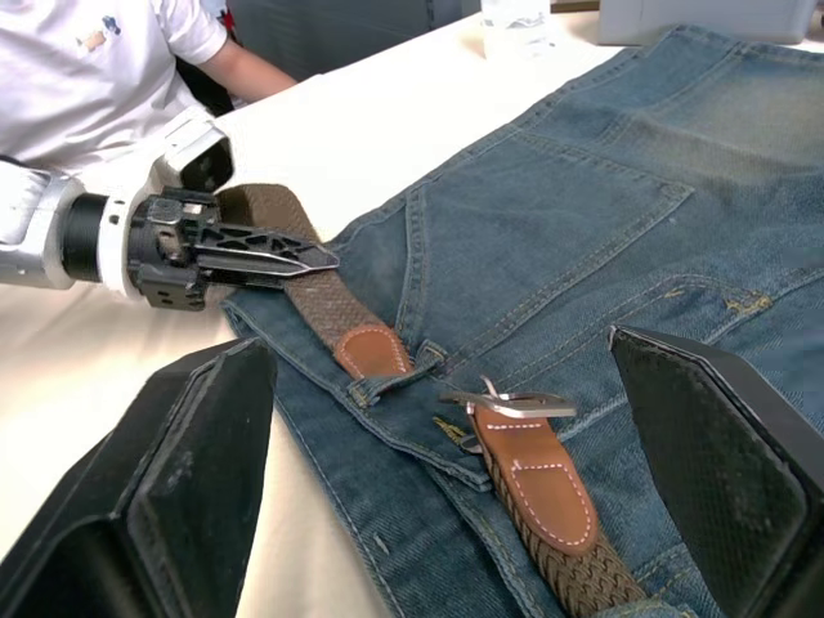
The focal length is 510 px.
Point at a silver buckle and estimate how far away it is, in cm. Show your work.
Location: (510, 404)
Edge pixels: (450, 392), (573, 404)
Size in the image = √((573 - 450)² + (404 - 392)²) = 124 px
Actual size ≈ 5.1 cm
Distance from the camera = focal length × actual size / size in the image = 510 × 5.1 / 124 = 21.0 cm
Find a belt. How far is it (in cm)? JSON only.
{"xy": [538, 486], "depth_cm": 17.2}
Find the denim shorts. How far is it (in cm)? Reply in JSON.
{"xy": [650, 200], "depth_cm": 31.1}
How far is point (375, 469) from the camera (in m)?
0.207
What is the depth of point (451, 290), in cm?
28.7
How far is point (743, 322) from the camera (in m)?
0.224
